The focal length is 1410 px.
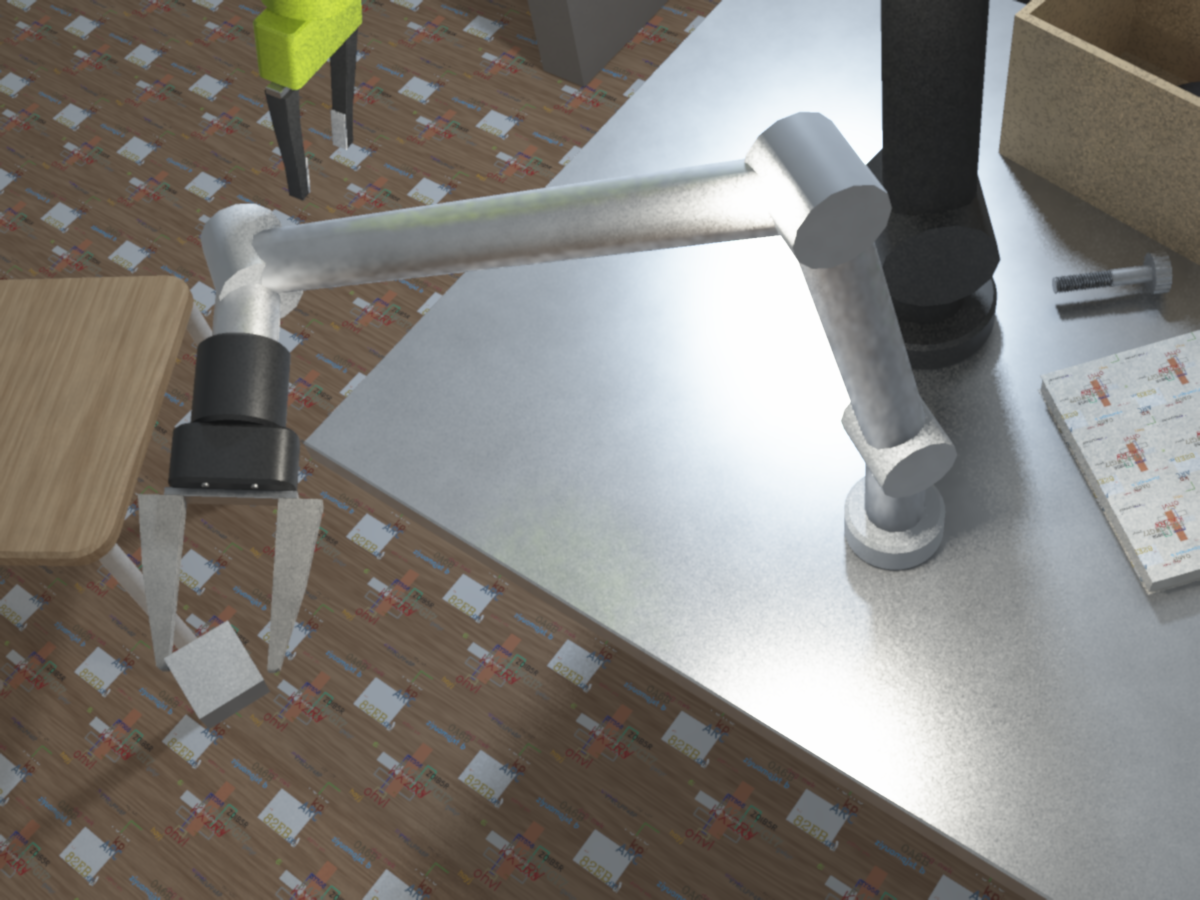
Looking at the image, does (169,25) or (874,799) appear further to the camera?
(169,25)

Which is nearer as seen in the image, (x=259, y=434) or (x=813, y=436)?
(x=259, y=434)

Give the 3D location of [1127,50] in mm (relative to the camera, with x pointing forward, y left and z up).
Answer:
(1451, -543, 411)

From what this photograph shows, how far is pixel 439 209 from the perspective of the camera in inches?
37.38

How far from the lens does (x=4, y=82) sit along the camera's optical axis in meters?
2.943

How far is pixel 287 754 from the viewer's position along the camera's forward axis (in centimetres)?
199.1

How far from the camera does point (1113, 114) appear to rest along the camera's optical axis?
125.2 cm

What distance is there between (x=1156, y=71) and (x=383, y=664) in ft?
4.203

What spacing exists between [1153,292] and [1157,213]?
79 millimetres

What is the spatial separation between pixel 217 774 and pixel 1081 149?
1408 millimetres

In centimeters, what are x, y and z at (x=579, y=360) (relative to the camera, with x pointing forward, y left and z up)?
(133.6, 1.9, 8.5)

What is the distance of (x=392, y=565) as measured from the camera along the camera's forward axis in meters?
2.141

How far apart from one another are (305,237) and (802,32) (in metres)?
0.754

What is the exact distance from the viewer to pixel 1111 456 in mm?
1170

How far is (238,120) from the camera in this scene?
276.7 cm

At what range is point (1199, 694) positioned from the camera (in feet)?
3.506

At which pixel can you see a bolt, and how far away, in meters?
(1146, 274), 1.264 meters

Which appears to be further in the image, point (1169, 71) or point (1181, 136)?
point (1169, 71)
